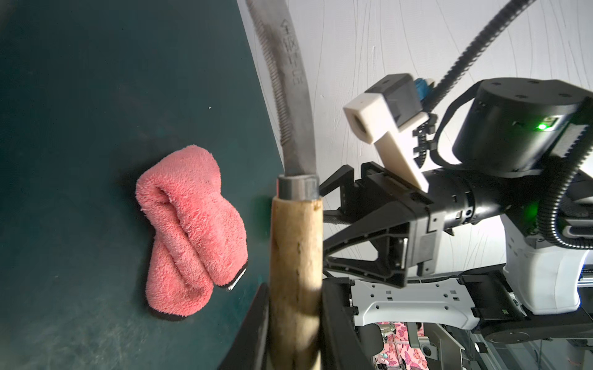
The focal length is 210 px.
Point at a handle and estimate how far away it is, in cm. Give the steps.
Location: (289, 305)
Edges: (269, 283), (321, 283)
Size in the image = 321 − 269 = 52 px
Actual size ≈ 1.7 cm
Depth = focal length × actual size ÷ size in the image = 210 × 1.7 ÷ 52 = 6.9 cm
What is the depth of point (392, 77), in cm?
15.5
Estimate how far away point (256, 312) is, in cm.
6.4
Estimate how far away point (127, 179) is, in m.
0.18
